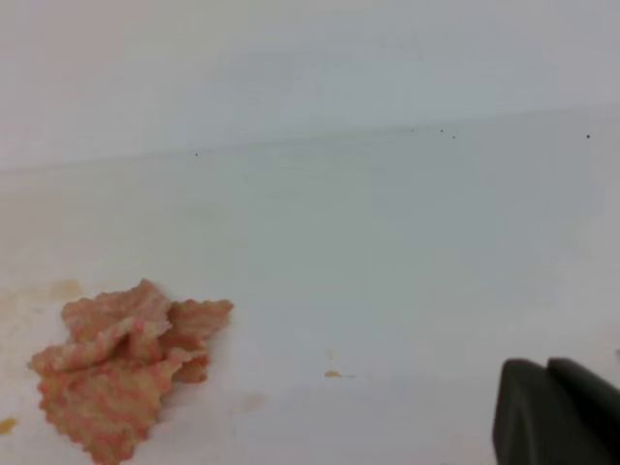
Tell me if the rag at (121, 384) is beyond 20 cm from the camera. Return a boolean. True
Camera-to-spot at (453, 367) range? 34.1 cm.
Is the spot at (107, 16) more remote from the camera than the spot at (265, 294)? Return a boolean. True
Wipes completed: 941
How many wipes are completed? 941 wipes have been completed.
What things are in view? A crumpled reddish-brown cloth, a pale surface with a few stains, and part of a dark gripper are in view.
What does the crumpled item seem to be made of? Soft fabric
Is the spot at (141, 222) at a shallower depth than the spot at (185, 152)? Return a boolean. True
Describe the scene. A crumpled reddish-brown cloth with a pinkish pattern lies on the left of a pale, mostly empty surface. A few yellowish-brown stains mark the surface near it. Part of a dark gripper shows in the lower right corner.
